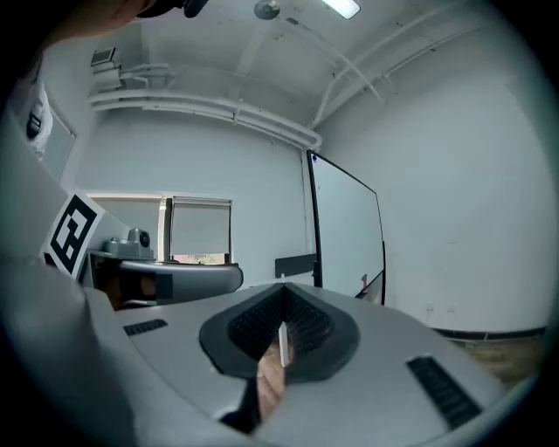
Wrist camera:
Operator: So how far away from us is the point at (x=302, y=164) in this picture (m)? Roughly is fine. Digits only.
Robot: 2.1
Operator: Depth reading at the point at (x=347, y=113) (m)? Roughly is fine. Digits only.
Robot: 1.6
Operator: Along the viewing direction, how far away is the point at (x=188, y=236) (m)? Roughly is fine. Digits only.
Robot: 1.3
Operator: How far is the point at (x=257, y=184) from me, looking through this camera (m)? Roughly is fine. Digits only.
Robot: 1.7
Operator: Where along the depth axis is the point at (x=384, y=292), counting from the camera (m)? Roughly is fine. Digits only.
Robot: 1.2
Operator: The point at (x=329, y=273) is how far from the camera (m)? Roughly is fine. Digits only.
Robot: 0.6
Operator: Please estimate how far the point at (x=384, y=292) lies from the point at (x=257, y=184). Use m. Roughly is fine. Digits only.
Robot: 2.1
